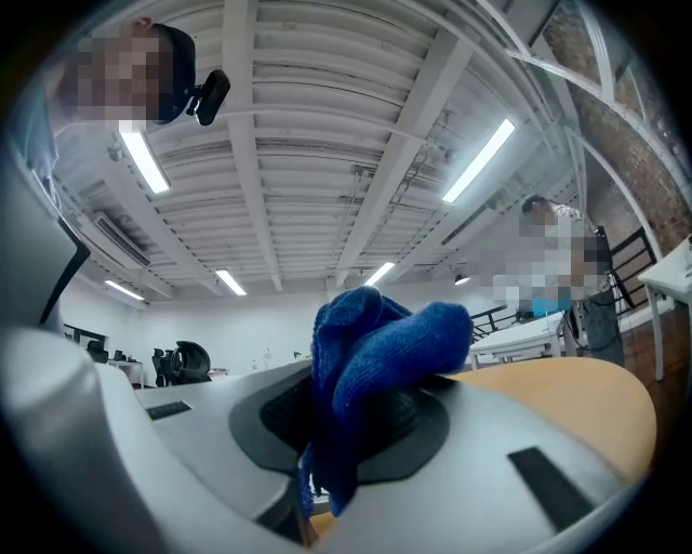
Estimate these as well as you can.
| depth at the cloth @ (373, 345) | 74 mm. |
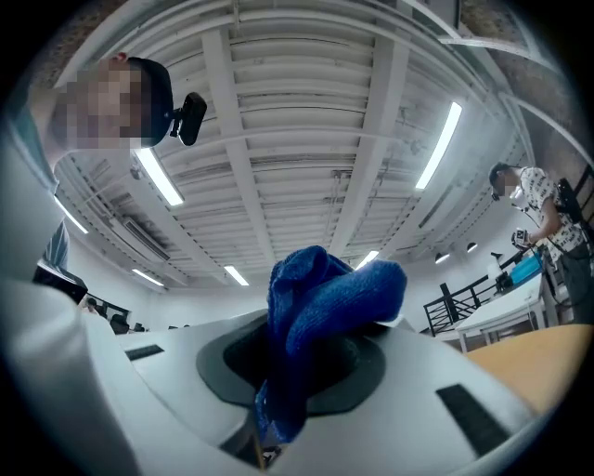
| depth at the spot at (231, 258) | 3385 mm. |
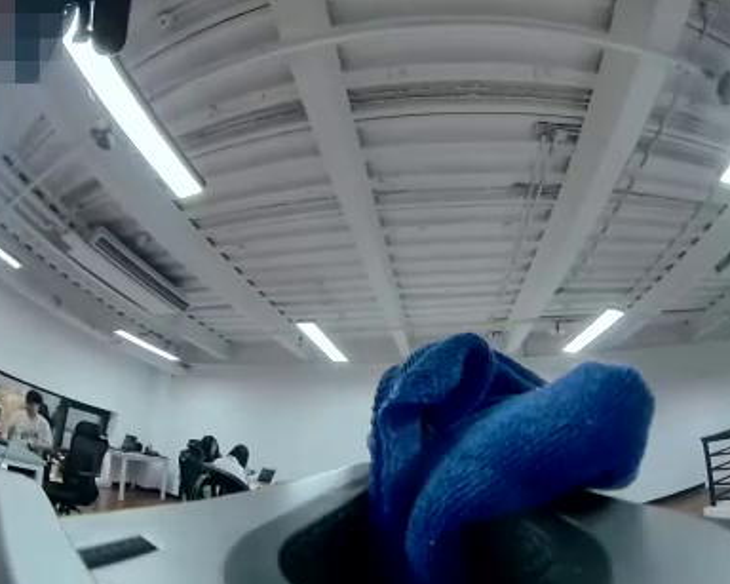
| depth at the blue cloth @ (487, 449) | 63 mm. |
